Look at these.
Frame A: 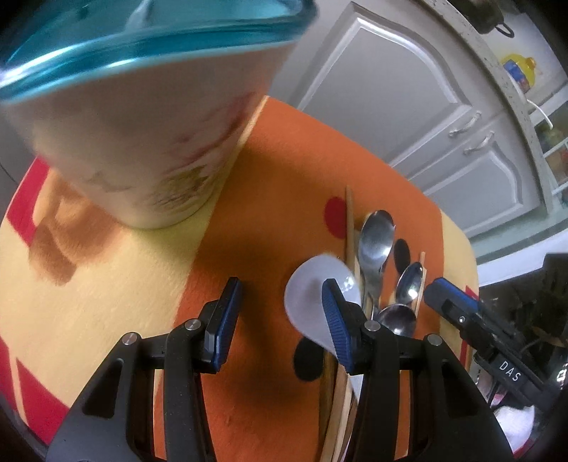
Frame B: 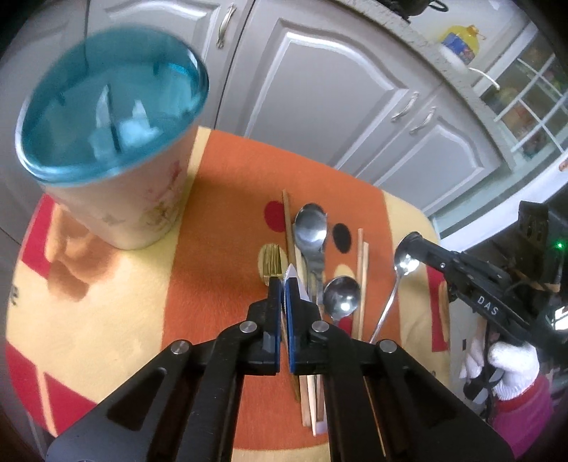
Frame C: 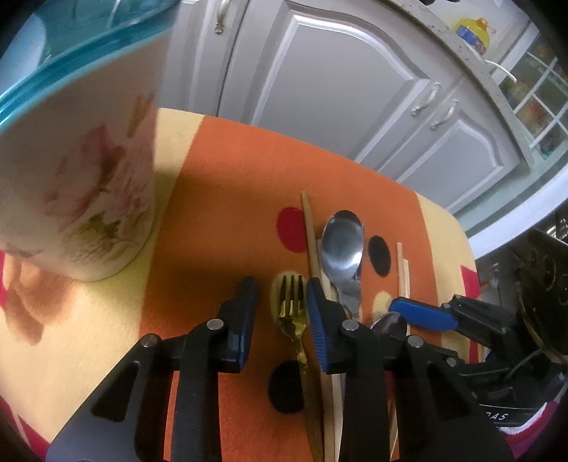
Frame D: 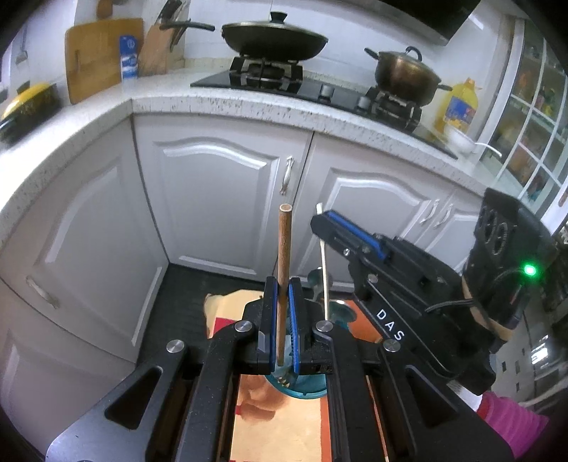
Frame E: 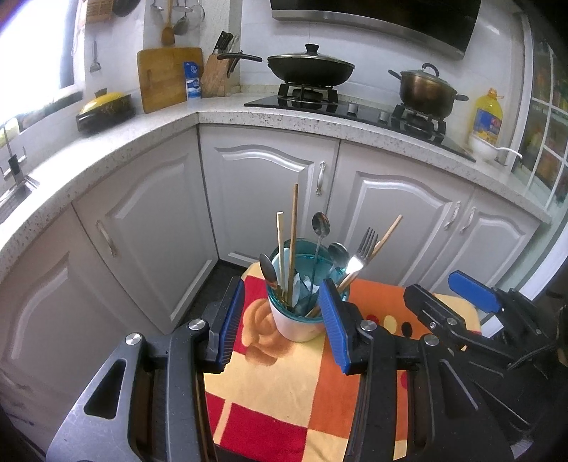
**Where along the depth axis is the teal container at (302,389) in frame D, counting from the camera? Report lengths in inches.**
I'd estimate 7.9 inches.

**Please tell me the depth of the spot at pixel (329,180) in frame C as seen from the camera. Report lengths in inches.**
Close to 7.5 inches.

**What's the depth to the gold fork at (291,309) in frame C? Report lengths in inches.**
Looks like 4.9 inches.

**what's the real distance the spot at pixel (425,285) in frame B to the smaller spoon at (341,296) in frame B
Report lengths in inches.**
7.2 inches

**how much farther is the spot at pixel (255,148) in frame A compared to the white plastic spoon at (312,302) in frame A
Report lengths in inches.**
1.4 inches behind.

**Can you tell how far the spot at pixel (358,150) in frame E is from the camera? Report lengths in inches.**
It's roughly 20.9 inches from the lens.

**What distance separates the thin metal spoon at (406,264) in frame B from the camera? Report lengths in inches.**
7.4 inches.

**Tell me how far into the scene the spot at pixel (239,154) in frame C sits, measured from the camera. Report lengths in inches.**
The camera is 6.7 inches from the spot at pixel (239,154) in frame C.

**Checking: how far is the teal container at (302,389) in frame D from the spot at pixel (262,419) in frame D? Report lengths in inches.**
Looks like 4.8 inches.

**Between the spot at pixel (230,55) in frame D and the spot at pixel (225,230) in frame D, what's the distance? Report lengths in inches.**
The distance is about 29.7 inches.

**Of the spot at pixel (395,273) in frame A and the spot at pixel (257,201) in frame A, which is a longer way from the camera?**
The spot at pixel (395,273) in frame A sits farther back.

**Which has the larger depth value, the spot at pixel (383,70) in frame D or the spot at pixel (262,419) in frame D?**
The spot at pixel (383,70) in frame D, it's more distant.

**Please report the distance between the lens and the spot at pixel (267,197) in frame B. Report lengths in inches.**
Roughly 9.0 inches from the viewpoint.

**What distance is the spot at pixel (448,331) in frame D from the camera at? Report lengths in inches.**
That's 3.4 inches.

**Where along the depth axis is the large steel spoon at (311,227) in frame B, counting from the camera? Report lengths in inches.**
8.4 inches or so.

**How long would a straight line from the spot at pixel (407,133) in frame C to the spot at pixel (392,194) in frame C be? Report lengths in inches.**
Straight line: 13.5 inches.

